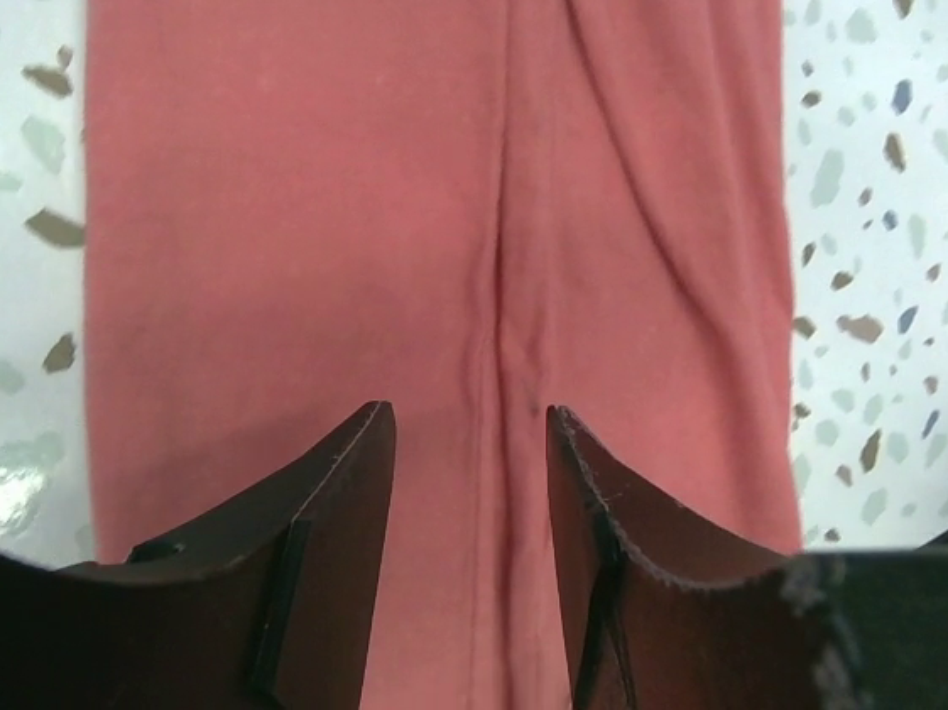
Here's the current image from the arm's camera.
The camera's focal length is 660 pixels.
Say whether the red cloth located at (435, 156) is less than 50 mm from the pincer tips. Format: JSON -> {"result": false}
